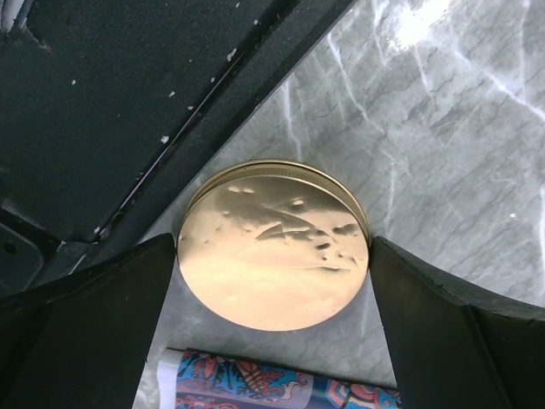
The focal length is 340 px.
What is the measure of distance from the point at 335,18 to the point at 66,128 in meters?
0.11

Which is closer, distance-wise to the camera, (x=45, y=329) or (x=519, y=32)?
(x=45, y=329)

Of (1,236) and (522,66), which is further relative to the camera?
(1,236)

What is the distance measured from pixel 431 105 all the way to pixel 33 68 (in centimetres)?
14.5

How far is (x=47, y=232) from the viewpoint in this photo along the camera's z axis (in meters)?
0.16

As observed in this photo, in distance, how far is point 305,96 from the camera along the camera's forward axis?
12.5 centimetres

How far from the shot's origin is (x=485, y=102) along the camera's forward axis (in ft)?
0.40

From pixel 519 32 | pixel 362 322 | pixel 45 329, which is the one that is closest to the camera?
pixel 45 329

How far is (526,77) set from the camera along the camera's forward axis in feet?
0.38

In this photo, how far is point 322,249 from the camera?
0.14 meters

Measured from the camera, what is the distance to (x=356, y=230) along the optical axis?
0.14 m

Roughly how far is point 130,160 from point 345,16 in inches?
3.83

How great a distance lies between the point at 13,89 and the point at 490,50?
6.75 inches

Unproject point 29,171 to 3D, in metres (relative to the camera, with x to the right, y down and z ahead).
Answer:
(-0.101, -0.014, 0.144)

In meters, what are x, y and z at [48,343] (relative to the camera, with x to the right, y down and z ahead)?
(-0.048, 0.030, 0.074)

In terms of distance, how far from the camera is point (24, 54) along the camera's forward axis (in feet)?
0.40

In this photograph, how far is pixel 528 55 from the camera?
112 millimetres

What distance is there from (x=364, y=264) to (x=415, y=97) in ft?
0.22

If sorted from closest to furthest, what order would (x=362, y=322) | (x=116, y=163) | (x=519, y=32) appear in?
1. (x=519, y=32)
2. (x=116, y=163)
3. (x=362, y=322)

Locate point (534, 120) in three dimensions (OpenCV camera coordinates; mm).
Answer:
(97, -31, 122)

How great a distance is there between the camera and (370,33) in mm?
113

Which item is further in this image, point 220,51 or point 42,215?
point 42,215

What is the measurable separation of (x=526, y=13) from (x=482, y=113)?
0.03 metres
